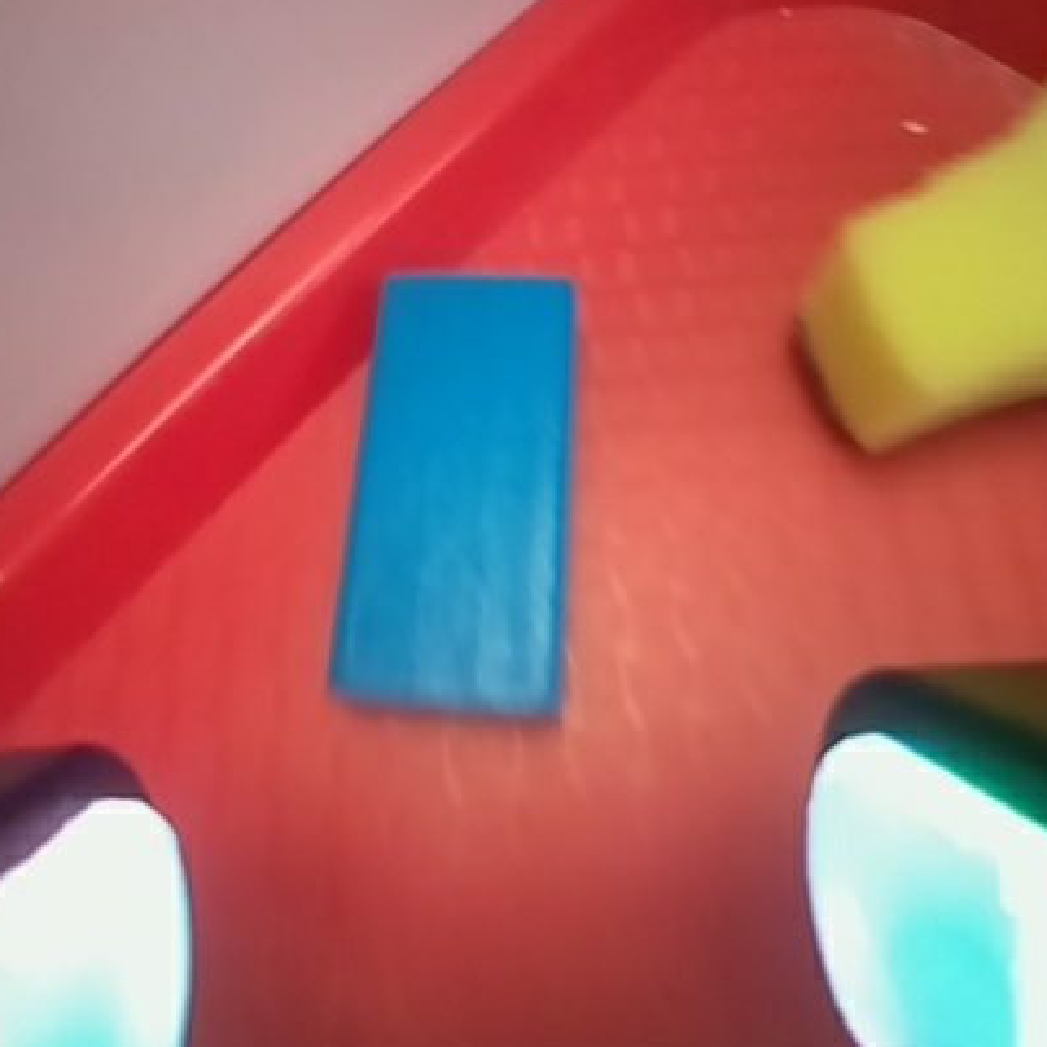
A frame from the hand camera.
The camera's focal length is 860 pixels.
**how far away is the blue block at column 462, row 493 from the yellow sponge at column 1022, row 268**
83 mm

